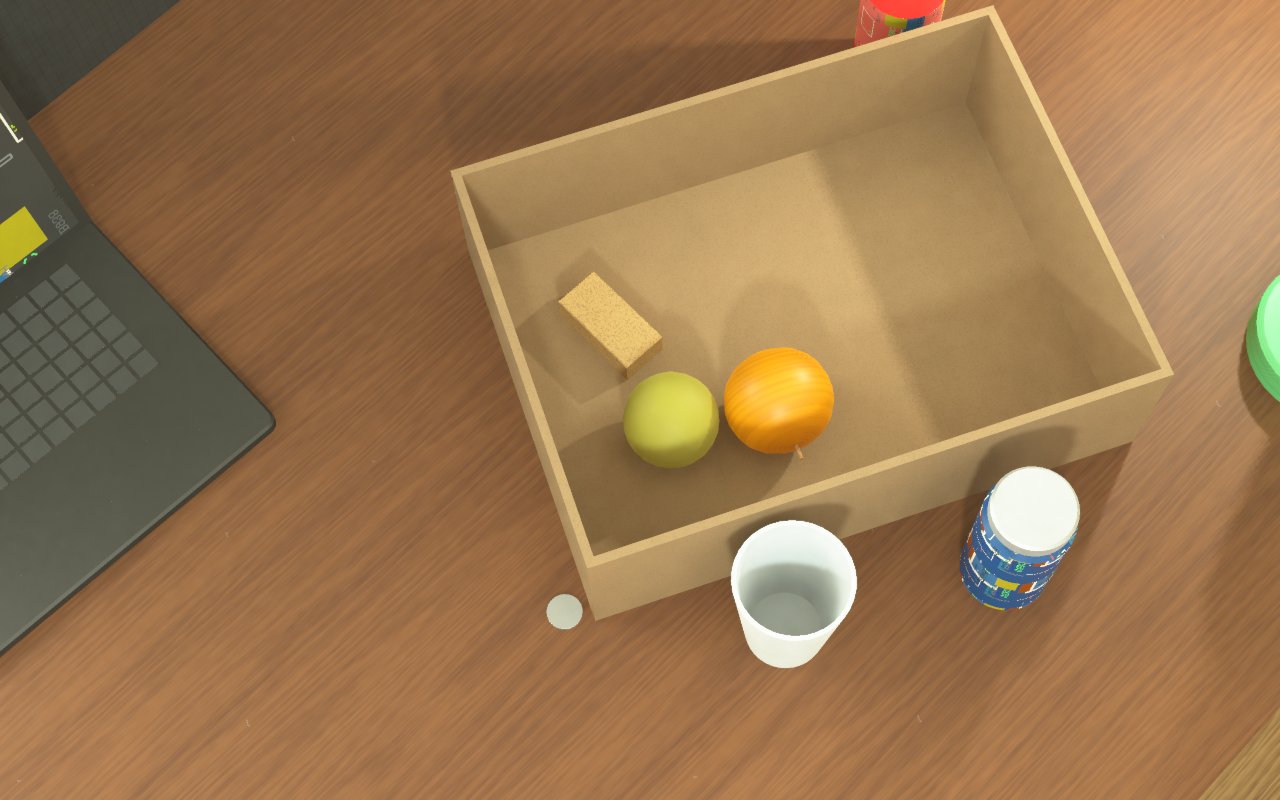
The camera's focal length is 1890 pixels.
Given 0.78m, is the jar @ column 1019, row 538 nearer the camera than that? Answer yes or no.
no
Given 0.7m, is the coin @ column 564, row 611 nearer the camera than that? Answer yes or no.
no
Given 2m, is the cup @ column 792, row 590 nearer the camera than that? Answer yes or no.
yes
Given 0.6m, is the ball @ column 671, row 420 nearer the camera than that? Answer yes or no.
no
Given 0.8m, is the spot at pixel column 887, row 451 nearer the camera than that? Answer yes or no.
no
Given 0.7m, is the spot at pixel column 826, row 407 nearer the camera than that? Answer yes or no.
no
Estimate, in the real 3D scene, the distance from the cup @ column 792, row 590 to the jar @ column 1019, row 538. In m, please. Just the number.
0.18
